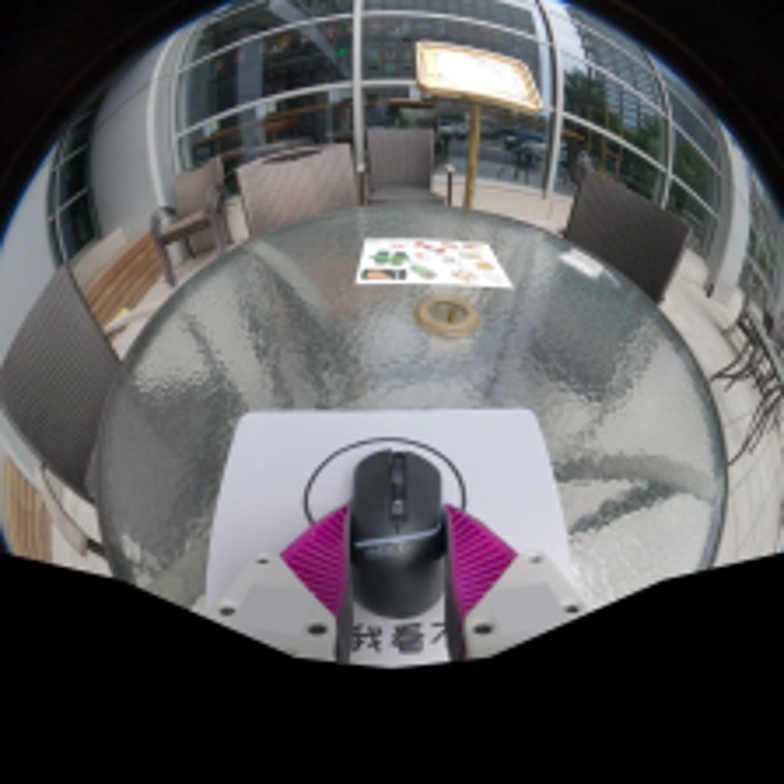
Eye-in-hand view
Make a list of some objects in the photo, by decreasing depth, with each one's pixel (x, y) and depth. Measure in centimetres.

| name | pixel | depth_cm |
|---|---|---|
| gray wicker chair | [197, 204] | 194.2 |
| gray wicker chair | [400, 162] | 190.2 |
| gray wicker chair | [288, 187] | 99.2 |
| printed paper sheet | [383, 260] | 43.4 |
| beige ring | [446, 316] | 33.9 |
| white mouse pad | [288, 470] | 22.6 |

